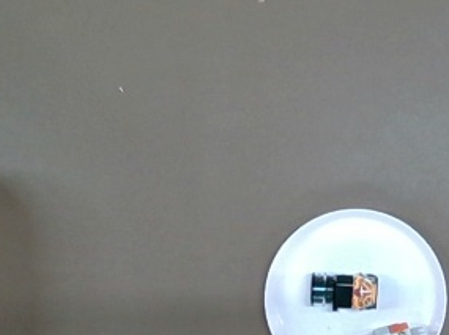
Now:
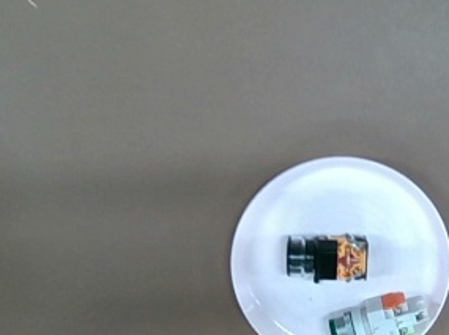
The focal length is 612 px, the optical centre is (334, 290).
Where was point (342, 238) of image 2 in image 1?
[357, 274]
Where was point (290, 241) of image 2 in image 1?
[314, 276]
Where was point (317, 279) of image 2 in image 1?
[335, 307]
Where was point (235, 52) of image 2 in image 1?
[276, 128]
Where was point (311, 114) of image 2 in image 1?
[333, 176]
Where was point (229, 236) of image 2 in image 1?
[263, 273]
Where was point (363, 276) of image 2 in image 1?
[373, 305]
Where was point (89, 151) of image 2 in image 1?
[154, 202]
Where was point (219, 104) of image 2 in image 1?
[261, 167]
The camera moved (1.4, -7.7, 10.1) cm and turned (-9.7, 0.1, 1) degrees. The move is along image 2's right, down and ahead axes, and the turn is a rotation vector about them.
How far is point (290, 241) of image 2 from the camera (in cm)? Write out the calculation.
Same point in image 1: (314, 276)
Lens distortion: small
Without the rotation = (314, 276) rotated by (9.7, -0.1, -1) degrees = (311, 171)
Parallax in y = 171 - 241 = -70 px
Pixels from centre = 171 - 290 = -119 px
Depth = (focal length · move down - pixels from centre · move ahead) / parallax = (612 · (-7.7) - (-119) · 10.1) / (-70) = (-4712.4 - (-1201.9)) / (-70) = -3510.5 / (-70) = 50.1 cm
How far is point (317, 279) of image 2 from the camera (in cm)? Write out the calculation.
Same point in image 1: (335, 307)
Lens distortion: small
Without the rotation = (335, 307) rotated by (9.7, -0.1, -1) degrees = (333, 203)
Parallax in y = 203 - 279 = -76 px
Pixels from centre = 203 - 290 = -87 px
Depth = (focal length · move down - pixels from centre · move ahead) / parallax = (612 · (-7.7) - (-87) · 10.1) / (-76) = (-4712.4 - (-878.7)) / (-76) = -3833.7 / (-76) = 50.4 cm
